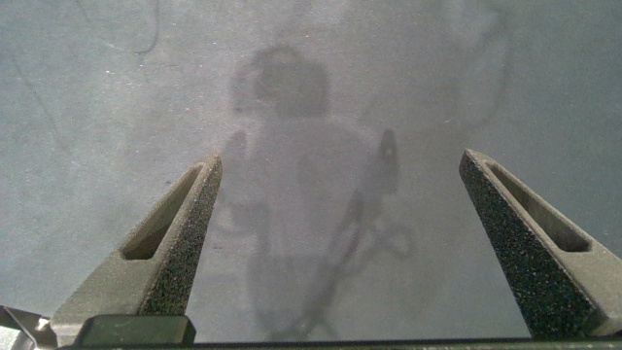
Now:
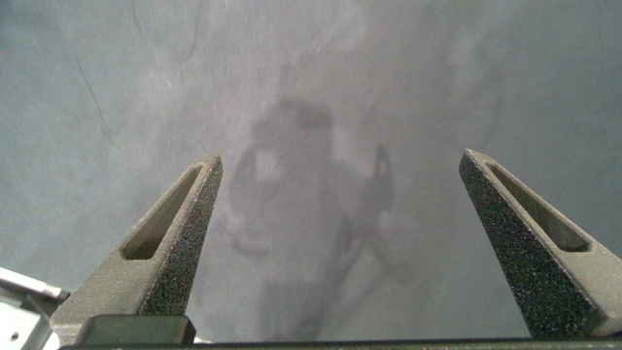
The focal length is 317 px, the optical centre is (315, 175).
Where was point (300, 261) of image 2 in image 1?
[297, 270]
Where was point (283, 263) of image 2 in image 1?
[278, 274]
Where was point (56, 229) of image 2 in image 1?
[18, 253]
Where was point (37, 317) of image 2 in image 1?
[17, 331]
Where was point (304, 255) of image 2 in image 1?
[301, 263]
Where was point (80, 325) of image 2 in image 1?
on the gripper
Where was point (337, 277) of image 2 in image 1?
[337, 284]
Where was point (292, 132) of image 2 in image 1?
[280, 132]
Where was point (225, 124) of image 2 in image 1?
[203, 127]
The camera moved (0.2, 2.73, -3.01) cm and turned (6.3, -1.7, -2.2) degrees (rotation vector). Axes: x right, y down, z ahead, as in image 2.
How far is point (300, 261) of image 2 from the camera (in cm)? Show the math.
In image 1: (297, 270)
Lens distortion: small
Corrected for the turn = (297, 270) rotated by (-6.3, 1.7, 2.2) degrees = (301, 309)
Parallax in y = 309 - 261 = 48 px
Pixels from centre = 309 - 175 = 134 px
Depth = (focal length * move down - pixels from centre * move ahead) / parallax = (317 * 2.73 - 134 * (-3.01)) / 48 = (865.41 - (-403.34)) / 48 = 1268.75 / 48 = 26.4 cm
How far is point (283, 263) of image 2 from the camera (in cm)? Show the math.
In image 1: (278, 274)
Lens distortion: small
Corrected for the turn = (278, 274) rotated by (-6.3, 1.7, 2.2) degrees = (282, 312)
Parallax in y = 312 - 263 = 49 px
Pixels from centre = 312 - 175 = 137 px
Depth = (focal length * move down - pixels from centre * move ahead) / parallax = (317 * 2.73 - 137 * (-3.01)) / 49 = (865.41 - (-412.37)) / 49 = 1277.78 / 49 = 26.1 cm
